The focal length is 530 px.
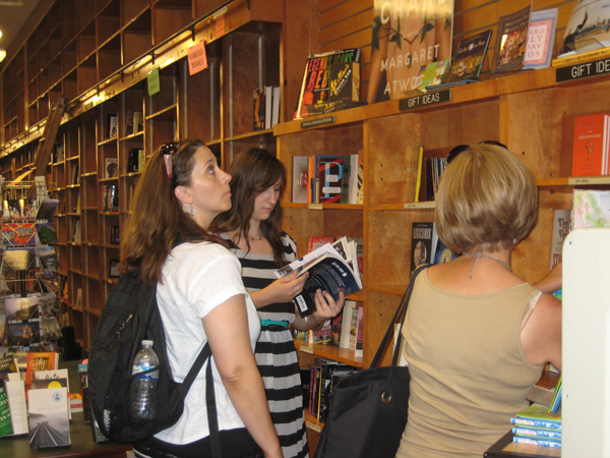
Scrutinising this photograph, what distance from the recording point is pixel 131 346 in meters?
1.38

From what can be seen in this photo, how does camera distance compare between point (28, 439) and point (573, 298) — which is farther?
point (28, 439)

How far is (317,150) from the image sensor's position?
10.2 feet

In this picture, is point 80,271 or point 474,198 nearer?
point 474,198

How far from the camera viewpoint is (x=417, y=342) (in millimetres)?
1214

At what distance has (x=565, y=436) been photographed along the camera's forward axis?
667 mm

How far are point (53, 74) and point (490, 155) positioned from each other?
28.9ft

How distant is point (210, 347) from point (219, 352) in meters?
0.04

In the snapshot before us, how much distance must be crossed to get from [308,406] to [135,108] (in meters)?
4.37

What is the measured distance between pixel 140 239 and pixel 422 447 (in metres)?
0.90

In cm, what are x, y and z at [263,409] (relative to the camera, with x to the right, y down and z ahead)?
(-11, 48, 140)

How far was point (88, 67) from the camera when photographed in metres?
7.05

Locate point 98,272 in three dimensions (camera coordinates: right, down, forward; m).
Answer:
(-2.81, 0.59, 7.20)

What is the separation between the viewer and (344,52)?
9.29 feet

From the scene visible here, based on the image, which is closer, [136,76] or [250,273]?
[250,273]

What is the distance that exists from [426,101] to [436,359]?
3.99ft

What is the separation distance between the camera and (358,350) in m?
2.71

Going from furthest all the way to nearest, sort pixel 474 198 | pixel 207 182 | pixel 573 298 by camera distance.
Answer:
pixel 207 182 > pixel 474 198 > pixel 573 298

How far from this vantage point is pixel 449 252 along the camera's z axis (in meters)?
2.26

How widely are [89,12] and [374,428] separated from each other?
717 centimetres

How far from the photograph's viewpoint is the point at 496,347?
1044 millimetres

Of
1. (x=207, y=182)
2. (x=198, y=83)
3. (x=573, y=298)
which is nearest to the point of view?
(x=573, y=298)

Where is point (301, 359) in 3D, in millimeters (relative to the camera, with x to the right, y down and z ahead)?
(-21, 757, 3074)
